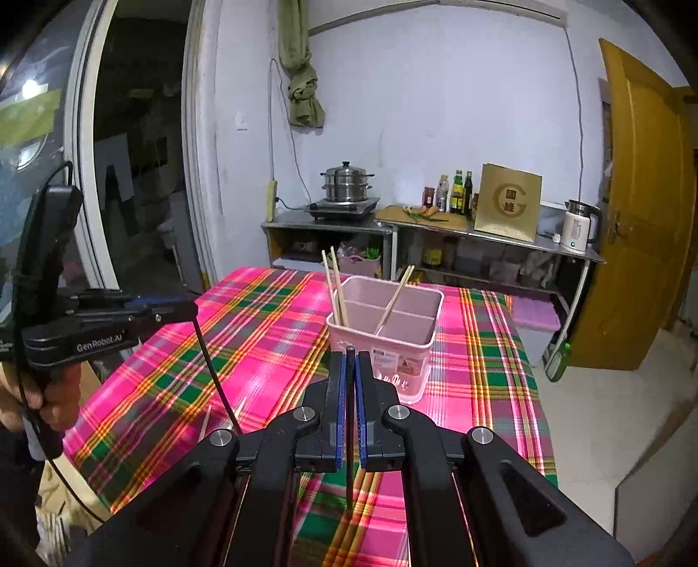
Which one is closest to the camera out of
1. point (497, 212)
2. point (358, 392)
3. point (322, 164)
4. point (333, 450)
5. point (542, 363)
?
point (333, 450)

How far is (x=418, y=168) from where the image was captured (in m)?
1.444

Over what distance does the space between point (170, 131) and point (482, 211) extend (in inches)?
116.86

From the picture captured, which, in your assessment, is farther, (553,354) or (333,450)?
(553,354)

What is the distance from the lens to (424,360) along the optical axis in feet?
1.064

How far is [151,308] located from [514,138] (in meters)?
1.716

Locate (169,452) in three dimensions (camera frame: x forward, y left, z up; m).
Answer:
(0.263, 0.248, -0.223)

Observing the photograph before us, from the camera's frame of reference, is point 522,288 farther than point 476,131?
Yes

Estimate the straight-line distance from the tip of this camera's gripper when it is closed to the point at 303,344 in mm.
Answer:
371

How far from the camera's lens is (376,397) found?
0.279ft

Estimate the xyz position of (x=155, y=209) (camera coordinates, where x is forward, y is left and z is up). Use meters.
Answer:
(2.488, 2.278, 0.994)

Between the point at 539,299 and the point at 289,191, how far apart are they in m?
1.663

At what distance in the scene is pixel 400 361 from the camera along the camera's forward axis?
0.334m

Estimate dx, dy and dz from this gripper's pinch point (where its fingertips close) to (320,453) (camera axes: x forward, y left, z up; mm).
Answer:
(-65, 8, -8)

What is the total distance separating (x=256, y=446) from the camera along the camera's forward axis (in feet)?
0.215

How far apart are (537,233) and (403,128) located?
0.970 meters

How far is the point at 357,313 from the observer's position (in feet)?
1.261

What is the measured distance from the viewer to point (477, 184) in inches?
52.83

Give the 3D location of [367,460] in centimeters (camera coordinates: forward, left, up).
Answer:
(6.4, -0.5, -4.7)

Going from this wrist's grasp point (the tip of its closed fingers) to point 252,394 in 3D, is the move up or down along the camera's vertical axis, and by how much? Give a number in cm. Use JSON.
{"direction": "down", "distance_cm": 12.1}

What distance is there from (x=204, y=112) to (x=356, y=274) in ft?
3.735

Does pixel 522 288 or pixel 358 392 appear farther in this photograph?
pixel 522 288

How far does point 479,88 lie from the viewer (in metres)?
1.063

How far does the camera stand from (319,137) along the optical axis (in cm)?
156.2

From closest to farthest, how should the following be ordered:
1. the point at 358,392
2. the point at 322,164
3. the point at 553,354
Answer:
the point at 358,392 < the point at 553,354 < the point at 322,164

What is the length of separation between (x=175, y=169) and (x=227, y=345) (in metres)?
2.714

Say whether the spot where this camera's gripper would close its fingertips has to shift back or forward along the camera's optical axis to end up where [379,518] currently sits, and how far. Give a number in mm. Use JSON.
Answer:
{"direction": "forward", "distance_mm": 81}
